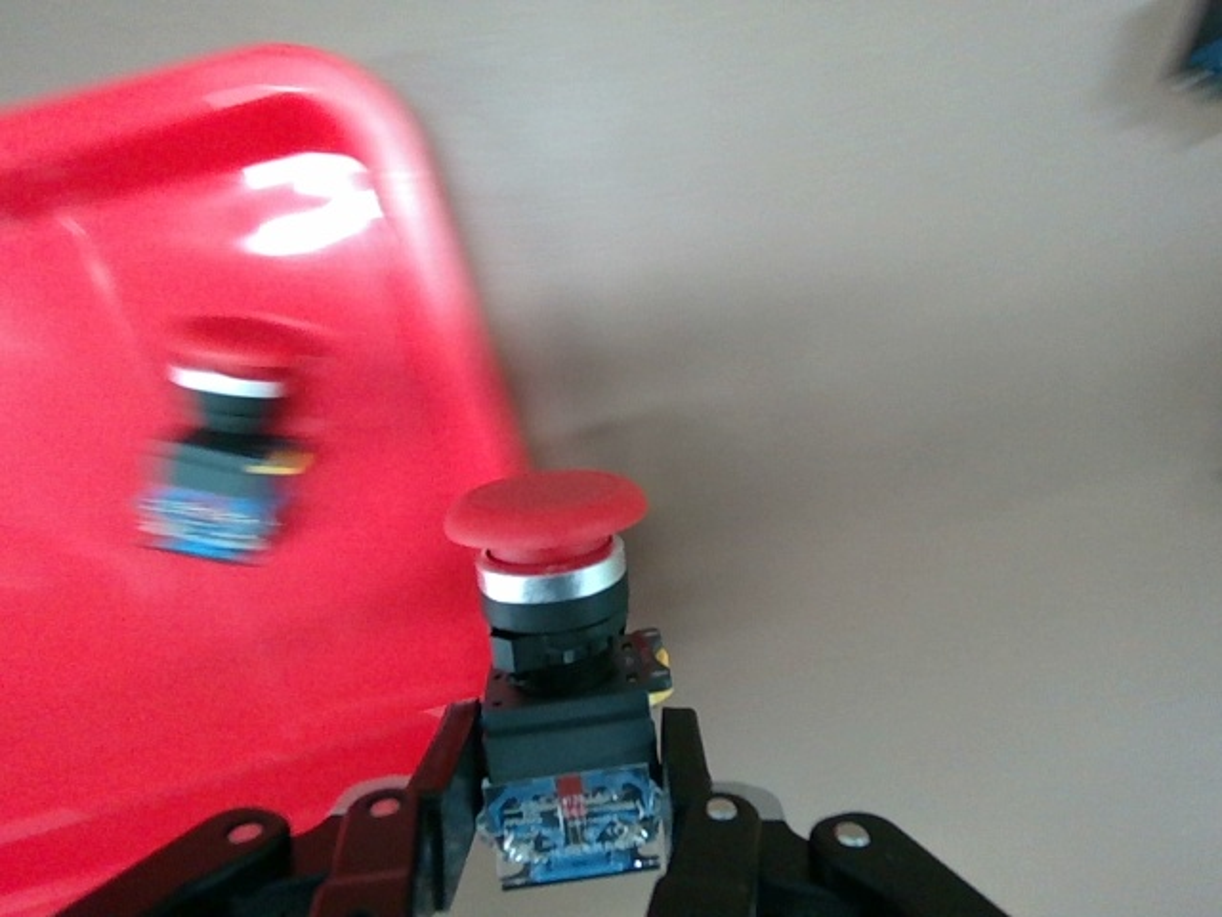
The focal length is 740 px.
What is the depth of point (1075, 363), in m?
0.287
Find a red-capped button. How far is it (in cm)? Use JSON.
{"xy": [537, 516], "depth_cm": 14.6}
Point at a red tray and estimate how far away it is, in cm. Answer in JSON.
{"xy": [249, 182], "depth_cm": 24.2}
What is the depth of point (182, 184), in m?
0.241
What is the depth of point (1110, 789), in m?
0.345
